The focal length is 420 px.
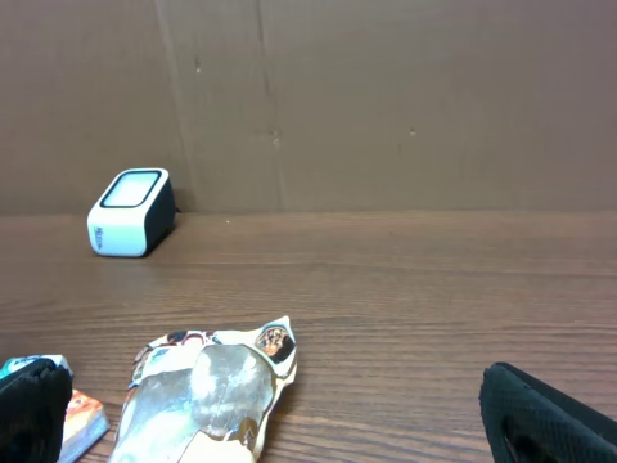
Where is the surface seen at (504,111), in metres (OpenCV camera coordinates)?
(0.247, -0.152, 0.540)

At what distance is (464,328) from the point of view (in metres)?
0.381

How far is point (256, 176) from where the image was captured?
64.0 centimetres

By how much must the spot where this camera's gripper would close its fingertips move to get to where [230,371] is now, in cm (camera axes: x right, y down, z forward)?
(-5.0, 6.6, 20.1)

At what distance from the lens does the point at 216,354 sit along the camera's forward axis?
313 mm

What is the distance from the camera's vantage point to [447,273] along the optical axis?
463mm

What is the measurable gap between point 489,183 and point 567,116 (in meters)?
0.118

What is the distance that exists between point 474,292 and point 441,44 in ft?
0.996

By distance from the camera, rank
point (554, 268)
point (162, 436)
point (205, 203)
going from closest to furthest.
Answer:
point (162, 436)
point (554, 268)
point (205, 203)

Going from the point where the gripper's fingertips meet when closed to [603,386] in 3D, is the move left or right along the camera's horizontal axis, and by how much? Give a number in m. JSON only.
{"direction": "right", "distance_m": 0.220}

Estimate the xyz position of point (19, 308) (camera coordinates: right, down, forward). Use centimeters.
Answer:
(-33.8, 9.0, 46.4)

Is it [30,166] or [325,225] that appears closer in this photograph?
[325,225]

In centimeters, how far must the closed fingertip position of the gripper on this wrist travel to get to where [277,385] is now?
21.9

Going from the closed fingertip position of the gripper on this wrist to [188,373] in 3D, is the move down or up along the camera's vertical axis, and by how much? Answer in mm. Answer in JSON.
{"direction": "down", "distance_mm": 70}

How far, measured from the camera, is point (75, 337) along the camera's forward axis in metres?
0.408

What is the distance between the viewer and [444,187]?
0.597 metres

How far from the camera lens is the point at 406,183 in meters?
0.603

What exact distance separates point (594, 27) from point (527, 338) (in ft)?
1.210

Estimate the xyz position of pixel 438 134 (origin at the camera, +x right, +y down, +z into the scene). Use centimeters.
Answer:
(17.3, -12.9, 56.6)

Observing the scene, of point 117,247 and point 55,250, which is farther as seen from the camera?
point 55,250

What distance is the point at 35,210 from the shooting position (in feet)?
2.477

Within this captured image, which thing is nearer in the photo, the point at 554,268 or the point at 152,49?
the point at 554,268

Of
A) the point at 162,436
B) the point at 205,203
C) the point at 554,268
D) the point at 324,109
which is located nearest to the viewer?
the point at 162,436

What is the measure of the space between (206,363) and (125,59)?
493 mm

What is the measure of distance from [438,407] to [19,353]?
38.8cm

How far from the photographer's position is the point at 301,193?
2.096ft

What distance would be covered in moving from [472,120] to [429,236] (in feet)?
0.527
